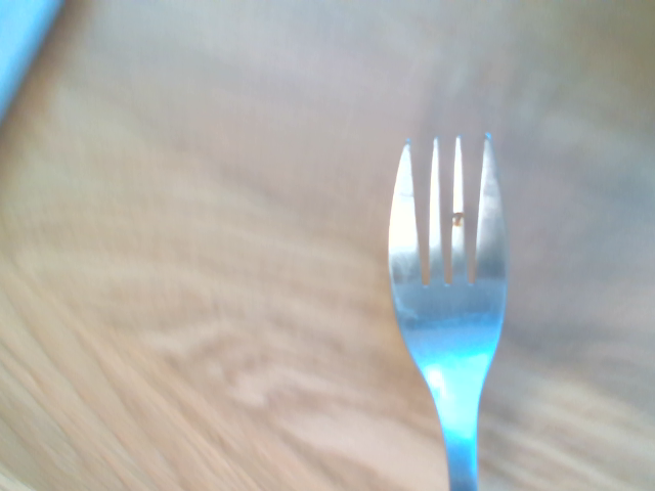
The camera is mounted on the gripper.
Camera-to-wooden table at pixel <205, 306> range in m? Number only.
0.175
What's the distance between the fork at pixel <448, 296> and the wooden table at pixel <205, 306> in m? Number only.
0.068
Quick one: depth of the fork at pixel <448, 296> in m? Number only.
0.164
